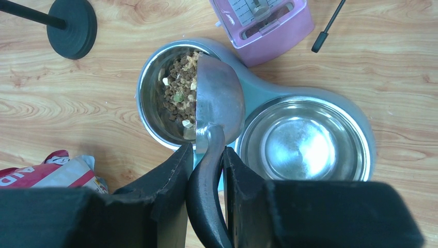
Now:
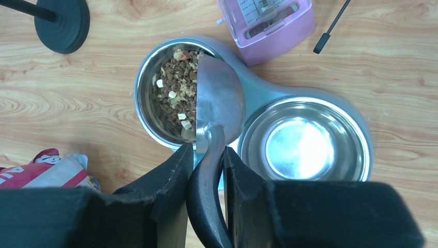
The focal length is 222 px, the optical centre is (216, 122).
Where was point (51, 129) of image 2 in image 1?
[62, 131]
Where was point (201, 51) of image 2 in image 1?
[201, 52]
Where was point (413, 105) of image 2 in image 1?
[418, 103]
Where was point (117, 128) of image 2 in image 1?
[123, 130]
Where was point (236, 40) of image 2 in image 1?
[232, 41]
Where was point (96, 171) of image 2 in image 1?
[103, 172]
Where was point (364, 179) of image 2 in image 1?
[365, 179]
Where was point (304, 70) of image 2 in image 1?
[304, 69]
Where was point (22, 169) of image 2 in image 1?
[33, 169]
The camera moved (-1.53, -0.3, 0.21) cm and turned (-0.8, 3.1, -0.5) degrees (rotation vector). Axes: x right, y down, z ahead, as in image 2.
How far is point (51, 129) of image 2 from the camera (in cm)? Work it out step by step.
Same point in image 1: (62, 131)
Lens distortion: small
With the camera's turn undone = (62, 131) rotated by (0.8, -3.1, 0.5) degrees = (44, 127)
Disparity in x = 44 − 51 = -7 px, too small to triangulate
Depth by eye ≈ 41.3 cm
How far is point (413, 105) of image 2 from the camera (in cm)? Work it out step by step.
Same point in image 1: (418, 103)
Lens distortion: small
With the camera's turn undone = (418, 103) rotated by (0.8, -3.1, 0.5) degrees = (397, 102)
Disparity in x = 397 − 413 = -16 px
Pixels from centre = 397 − 216 = 181 px
Depth = (focal length × move right − pixels from centre × move ahead) / disparity = (222 × (-1.53) − 181 × 0.21) / (-16) = (-339.66 − 38.01) / (-16) = -377.67 / (-16) = 23.6 cm
